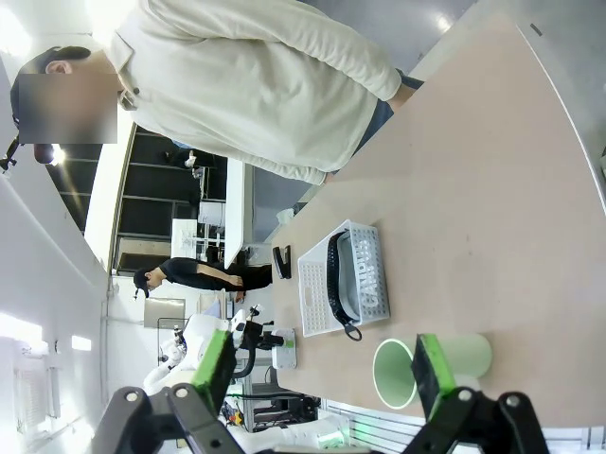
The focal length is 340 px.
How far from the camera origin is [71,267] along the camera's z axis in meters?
3.411

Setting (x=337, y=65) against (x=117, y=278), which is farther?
(x=117, y=278)

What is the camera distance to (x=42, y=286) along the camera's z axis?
2562 millimetres

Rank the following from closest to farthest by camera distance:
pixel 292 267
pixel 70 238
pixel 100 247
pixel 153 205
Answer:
pixel 292 267 → pixel 70 238 → pixel 100 247 → pixel 153 205

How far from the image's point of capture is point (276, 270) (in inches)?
49.34

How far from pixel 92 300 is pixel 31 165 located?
2.609 m

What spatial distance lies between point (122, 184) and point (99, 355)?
299.8 cm

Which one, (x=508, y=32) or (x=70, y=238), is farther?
(x=70, y=238)

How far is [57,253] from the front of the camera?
116.09 inches

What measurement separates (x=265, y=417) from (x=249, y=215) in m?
1.750

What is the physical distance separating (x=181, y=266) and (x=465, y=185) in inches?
95.48

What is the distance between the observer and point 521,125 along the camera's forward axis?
385 mm

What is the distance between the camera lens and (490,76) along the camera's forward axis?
430 millimetres

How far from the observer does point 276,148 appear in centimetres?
80.6

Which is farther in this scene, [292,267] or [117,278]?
[117,278]

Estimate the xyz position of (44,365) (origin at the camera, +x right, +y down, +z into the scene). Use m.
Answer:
(-2.427, 1.229, 2.391)

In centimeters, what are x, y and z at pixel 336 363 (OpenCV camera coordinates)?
(8.5, 32.7, 82.5)

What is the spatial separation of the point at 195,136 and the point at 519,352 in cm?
81.4

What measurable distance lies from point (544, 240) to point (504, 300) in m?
0.101

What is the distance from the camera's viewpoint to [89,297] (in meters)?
4.124

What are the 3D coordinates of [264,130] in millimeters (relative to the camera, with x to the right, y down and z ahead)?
(-87, -234, 750)

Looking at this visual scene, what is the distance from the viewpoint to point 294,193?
3.024m

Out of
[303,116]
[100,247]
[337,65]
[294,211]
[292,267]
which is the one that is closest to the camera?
[337,65]
